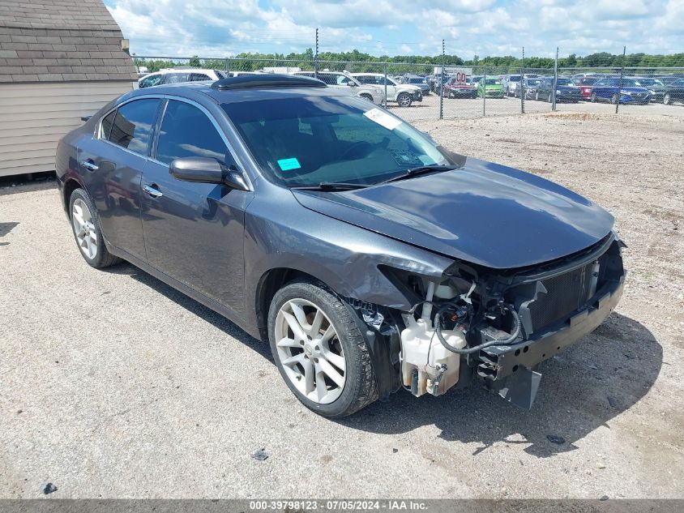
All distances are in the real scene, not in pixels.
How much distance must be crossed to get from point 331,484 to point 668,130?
58.0 feet

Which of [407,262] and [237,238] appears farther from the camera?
[237,238]

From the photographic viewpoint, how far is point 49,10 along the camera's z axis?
35.8 feet

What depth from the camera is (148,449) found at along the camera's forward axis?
314 centimetres

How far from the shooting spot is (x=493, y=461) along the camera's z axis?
9.89 ft

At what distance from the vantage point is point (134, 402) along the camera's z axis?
358 centimetres

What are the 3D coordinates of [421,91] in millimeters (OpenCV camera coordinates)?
(3998, -8243, 29653)

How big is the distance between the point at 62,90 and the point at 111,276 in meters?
6.25

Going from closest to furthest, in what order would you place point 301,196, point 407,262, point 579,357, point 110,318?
1. point 407,262
2. point 301,196
3. point 579,357
4. point 110,318

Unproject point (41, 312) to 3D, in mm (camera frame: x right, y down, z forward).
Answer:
(-2465, 459, 4861)

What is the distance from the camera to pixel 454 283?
9.22 ft

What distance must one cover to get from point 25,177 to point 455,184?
31.9 ft

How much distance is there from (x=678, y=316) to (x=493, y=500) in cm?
272

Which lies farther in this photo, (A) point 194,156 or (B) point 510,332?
(A) point 194,156

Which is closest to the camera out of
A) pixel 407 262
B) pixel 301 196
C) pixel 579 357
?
pixel 407 262

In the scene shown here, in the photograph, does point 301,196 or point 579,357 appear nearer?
point 301,196

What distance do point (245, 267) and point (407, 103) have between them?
26.1 meters

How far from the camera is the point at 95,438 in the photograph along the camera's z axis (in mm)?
3245

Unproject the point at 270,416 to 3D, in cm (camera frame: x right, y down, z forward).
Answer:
(-41, 92, 341)

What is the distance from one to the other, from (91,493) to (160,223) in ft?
6.52

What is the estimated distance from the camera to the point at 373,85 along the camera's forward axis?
26186mm

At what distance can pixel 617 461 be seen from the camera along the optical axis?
2993 millimetres

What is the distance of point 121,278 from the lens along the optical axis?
558 centimetres
